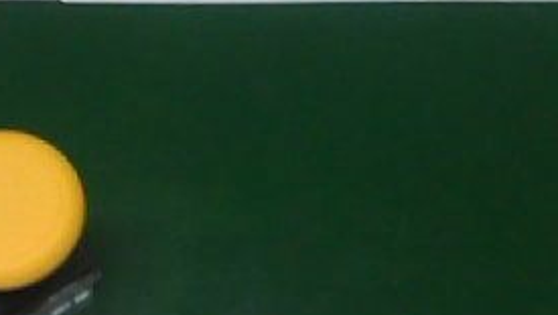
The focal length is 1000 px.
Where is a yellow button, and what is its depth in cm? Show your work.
Position in the image: (1, 198)
Edge pixels: (1, 131), (1, 289)
Size in pixels = 289 - 131 = 158 px
Actual size ~ 4.1 cm
Distance = focal length * actual size / size in pixels = 1000 * 4.1 / 158 = 25.9 cm
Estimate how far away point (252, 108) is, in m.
0.324
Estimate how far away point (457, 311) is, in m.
0.304
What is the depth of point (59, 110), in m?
0.321
